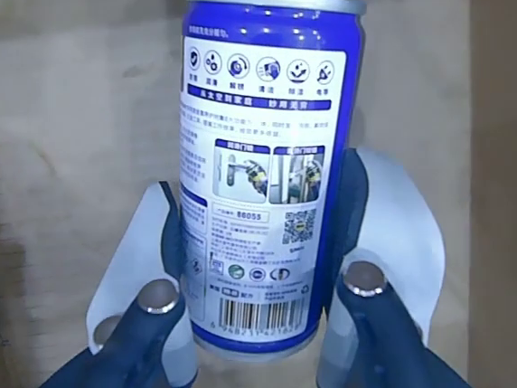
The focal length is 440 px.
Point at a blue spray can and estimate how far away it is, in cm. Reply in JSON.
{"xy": [273, 41], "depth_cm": 8.7}
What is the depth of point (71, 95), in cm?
17.7
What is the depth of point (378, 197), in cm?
10.2
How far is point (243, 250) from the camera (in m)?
0.10
